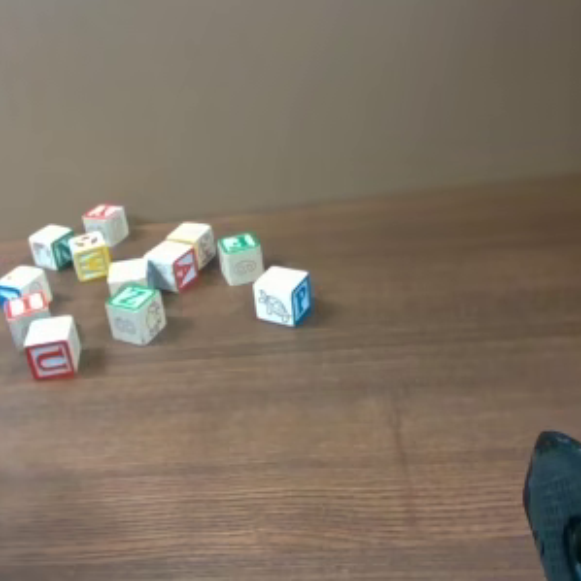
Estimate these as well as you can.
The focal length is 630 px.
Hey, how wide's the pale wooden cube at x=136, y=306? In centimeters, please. Approximately 4.0 cm
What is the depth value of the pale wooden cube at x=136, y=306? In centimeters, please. Approximately 44.7 cm
